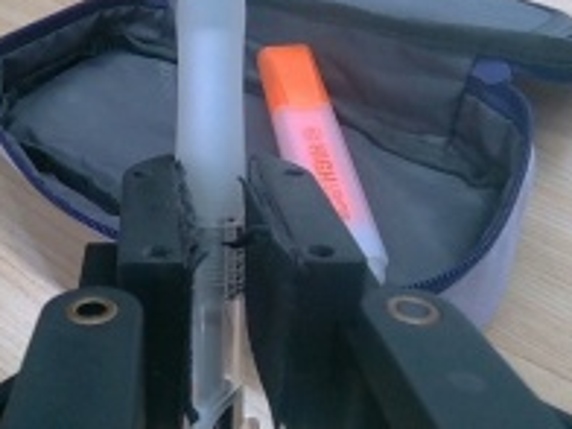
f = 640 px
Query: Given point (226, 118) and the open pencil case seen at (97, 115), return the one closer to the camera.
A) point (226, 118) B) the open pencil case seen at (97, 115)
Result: A)
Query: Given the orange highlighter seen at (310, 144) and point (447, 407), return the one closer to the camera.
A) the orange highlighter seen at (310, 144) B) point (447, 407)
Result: B)
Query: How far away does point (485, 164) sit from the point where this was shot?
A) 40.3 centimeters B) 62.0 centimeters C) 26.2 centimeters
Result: C)
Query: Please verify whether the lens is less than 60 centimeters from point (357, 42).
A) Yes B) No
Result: A)
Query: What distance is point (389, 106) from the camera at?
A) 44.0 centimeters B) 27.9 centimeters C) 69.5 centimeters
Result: B)
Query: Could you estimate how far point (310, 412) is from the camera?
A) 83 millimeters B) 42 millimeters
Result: A)
